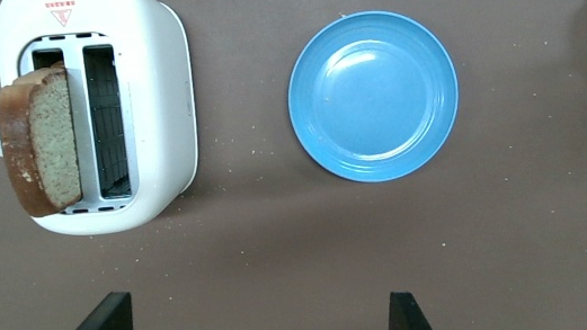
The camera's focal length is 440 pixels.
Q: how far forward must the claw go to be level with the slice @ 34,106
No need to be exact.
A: Approx. 14 centimeters.
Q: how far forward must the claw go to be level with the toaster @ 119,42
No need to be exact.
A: Approx. 20 centimeters.
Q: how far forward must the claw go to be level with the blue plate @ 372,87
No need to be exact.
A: Approx. 37 centimeters.
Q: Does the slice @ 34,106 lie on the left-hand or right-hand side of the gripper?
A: Left.
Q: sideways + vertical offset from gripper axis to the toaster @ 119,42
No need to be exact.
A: Left 13 centimeters, then up 12 centimeters.
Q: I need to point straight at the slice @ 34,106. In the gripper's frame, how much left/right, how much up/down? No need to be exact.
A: Left 17 centimeters, then up 7 centimeters.
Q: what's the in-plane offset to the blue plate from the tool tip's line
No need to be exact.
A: Right 11 centimeters, then up 9 centimeters.
